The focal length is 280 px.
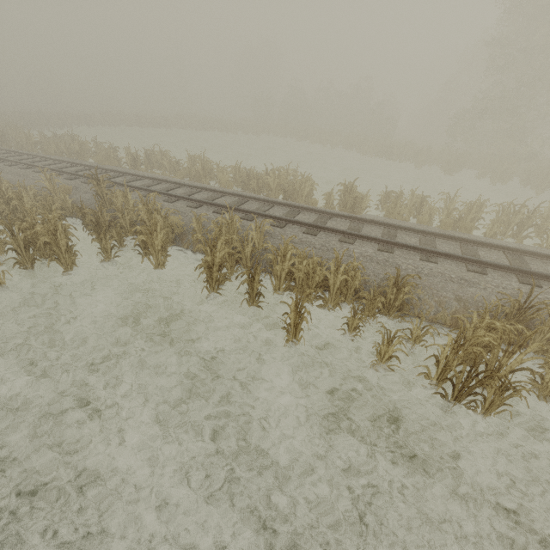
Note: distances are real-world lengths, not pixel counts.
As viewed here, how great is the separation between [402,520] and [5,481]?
5.67 m

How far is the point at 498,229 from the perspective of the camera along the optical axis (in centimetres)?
1062

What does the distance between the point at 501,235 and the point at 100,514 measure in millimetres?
15260

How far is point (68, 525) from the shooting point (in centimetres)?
360

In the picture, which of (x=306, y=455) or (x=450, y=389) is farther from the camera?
(x=450, y=389)

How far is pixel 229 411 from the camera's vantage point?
16.5ft

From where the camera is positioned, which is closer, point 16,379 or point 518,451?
point 518,451

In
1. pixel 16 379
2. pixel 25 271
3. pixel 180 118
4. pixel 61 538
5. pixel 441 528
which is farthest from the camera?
pixel 180 118

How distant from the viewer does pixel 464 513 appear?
12.9ft

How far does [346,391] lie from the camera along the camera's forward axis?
552cm

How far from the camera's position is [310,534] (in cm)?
365

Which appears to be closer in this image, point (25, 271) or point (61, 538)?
point (61, 538)

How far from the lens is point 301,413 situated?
16.6 ft

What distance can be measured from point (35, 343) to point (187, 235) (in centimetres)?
499

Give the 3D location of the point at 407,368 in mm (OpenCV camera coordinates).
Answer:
(2944, 2067, 6098)

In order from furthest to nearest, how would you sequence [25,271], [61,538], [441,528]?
[25,271] → [441,528] → [61,538]

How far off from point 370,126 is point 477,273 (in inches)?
1355

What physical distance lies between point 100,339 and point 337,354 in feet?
17.9

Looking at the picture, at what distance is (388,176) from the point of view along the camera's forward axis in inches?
866

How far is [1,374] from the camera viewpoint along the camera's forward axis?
212 inches

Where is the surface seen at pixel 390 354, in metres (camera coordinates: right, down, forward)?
(2.28, 1.57, 5.43)

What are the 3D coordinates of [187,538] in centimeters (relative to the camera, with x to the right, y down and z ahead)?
(-113, 340, 355)
